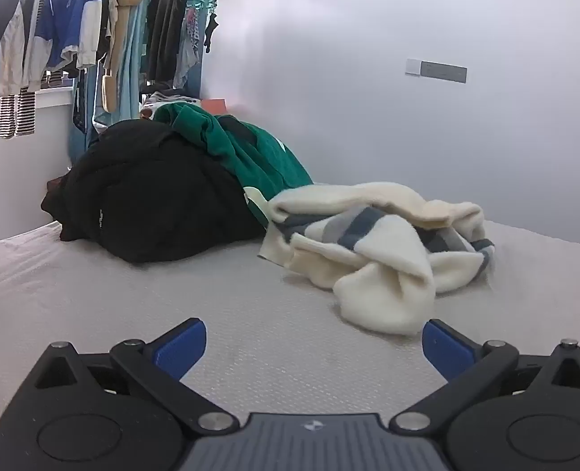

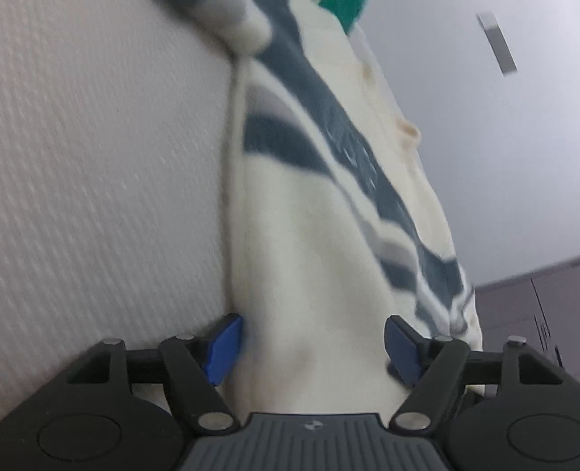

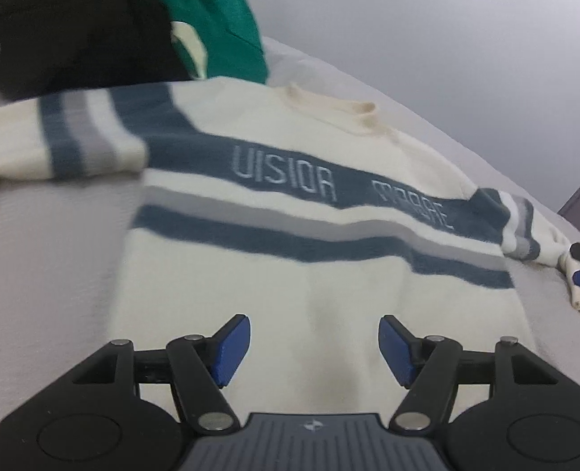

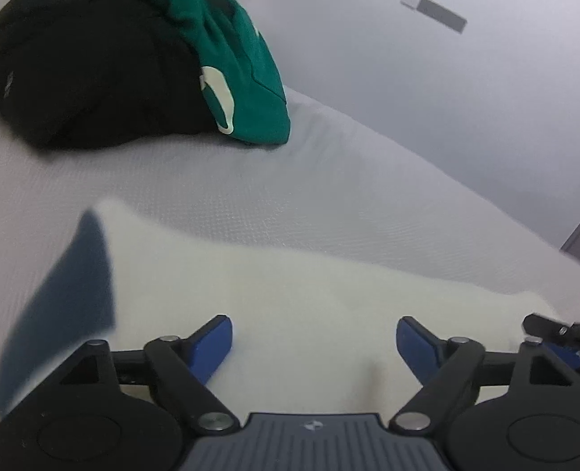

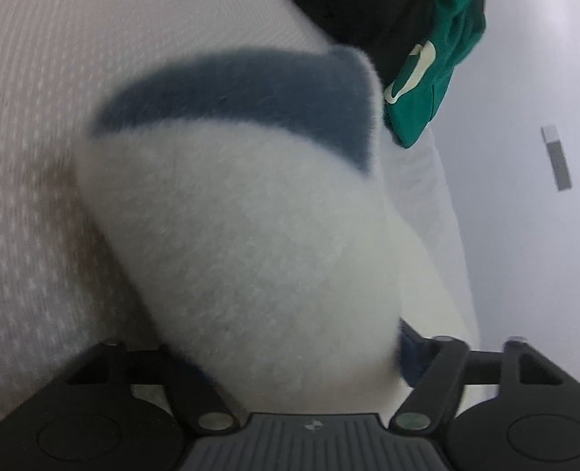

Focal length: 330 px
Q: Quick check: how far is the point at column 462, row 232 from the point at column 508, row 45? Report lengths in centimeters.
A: As the crow flies, the point at column 462, row 232 to the point at column 508, row 45 is 98.1 centimeters.
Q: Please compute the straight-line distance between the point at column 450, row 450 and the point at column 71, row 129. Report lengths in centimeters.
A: From the point at column 450, row 450 to the point at column 71, row 129 it is 14.2 centimeters.
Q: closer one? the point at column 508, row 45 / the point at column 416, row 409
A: From the camera's viewpoint, the closer of the point at column 508, row 45 and the point at column 416, row 409 is the point at column 416, row 409.
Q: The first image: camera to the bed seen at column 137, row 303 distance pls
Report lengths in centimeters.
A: The estimated depth of the bed seen at column 137, row 303 from the camera is 41.9 centimeters.
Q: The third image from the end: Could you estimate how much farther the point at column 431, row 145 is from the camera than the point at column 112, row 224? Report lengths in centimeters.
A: Behind the point at column 112, row 224, at a greater camera distance, sits the point at column 431, row 145, by 43.7 centimeters.
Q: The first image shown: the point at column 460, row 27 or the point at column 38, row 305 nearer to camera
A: From the camera's viewpoint, the closer of the point at column 460, row 27 and the point at column 38, row 305 is the point at column 38, row 305.
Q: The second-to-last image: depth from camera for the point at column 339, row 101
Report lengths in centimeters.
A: The estimated depth of the point at column 339, row 101 from the camera is 151.8 centimeters.
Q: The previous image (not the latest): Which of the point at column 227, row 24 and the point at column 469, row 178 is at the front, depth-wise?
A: From the camera's viewpoint, the closer of the point at column 227, row 24 and the point at column 469, row 178 is the point at column 227, row 24.
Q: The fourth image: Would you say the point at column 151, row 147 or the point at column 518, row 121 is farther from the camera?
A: Ranking the point at column 151, row 147 and the point at column 518, row 121 by depth, the farther comes out as the point at column 518, row 121.
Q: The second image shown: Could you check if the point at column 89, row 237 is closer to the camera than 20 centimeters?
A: Yes.
